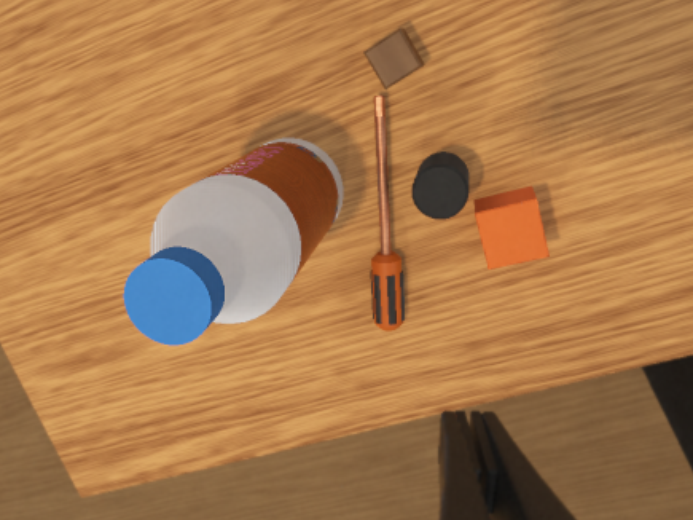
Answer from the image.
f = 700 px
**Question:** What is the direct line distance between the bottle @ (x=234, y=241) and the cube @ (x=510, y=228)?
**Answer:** 14.7 centimetres

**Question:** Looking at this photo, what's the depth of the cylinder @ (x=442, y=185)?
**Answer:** 32.6 centimetres

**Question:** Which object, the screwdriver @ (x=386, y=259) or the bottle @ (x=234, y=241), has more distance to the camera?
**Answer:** The screwdriver

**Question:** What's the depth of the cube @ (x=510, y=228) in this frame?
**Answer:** 33.4 centimetres

